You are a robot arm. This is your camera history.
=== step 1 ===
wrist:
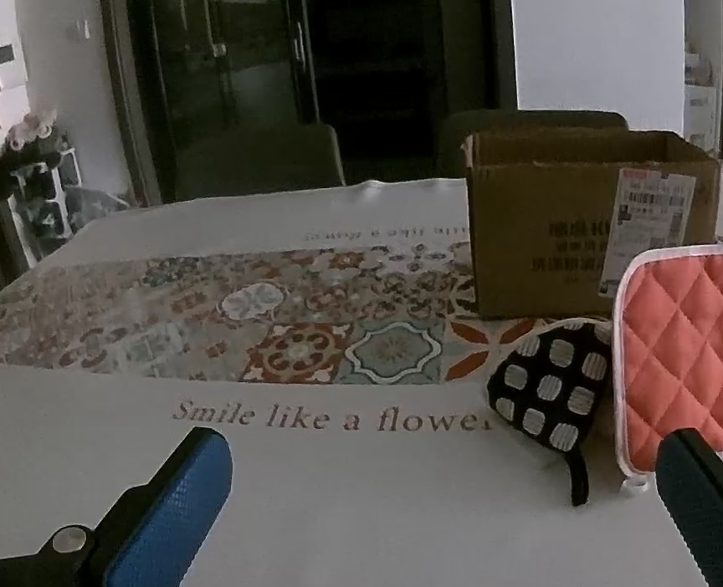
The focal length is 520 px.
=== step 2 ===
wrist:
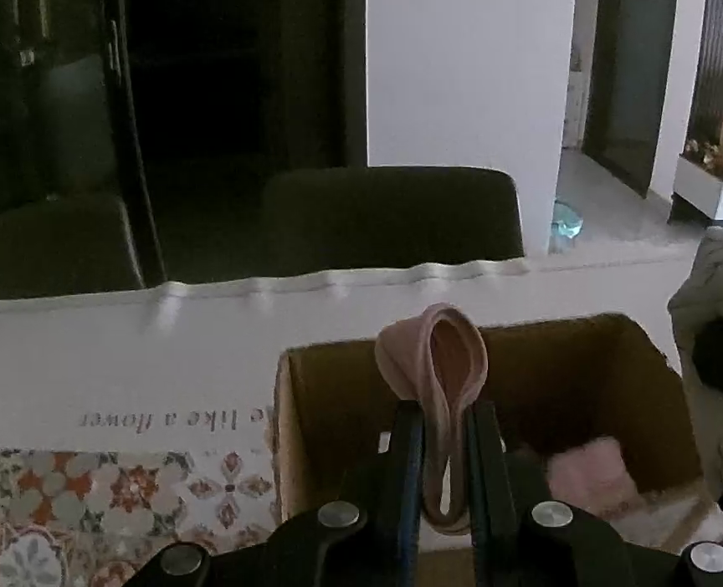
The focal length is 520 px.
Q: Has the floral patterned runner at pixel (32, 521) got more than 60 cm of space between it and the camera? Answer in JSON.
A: {"value": false}
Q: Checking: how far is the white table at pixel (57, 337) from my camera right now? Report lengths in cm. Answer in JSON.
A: {"value_cm": 59.6}
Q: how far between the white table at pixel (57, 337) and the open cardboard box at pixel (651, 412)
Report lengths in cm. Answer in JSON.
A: {"value_cm": 66.8}
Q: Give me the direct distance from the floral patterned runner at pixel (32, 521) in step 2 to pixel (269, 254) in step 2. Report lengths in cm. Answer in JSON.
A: {"value_cm": 46.8}
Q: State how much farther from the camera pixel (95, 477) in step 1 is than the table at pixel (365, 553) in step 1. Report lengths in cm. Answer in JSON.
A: {"value_cm": 8.8}
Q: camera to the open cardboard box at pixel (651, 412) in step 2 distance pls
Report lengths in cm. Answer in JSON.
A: {"value_cm": 28.9}
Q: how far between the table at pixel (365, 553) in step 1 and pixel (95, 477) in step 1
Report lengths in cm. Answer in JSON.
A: {"value_cm": 24.1}
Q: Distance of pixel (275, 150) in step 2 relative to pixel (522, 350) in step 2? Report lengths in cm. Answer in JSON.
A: {"value_cm": 140.5}
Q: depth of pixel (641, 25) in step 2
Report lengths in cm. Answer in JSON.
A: {"value_cm": 257.6}
